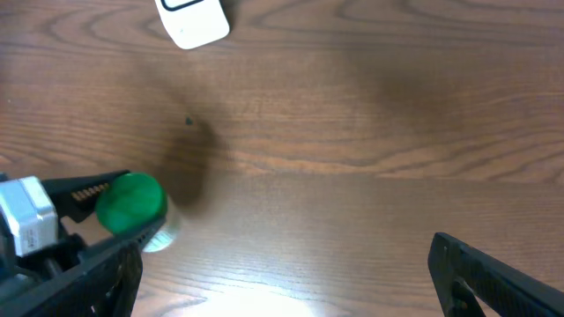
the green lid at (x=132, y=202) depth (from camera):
29.6 centimetres
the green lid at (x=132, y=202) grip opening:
7.0 centimetres
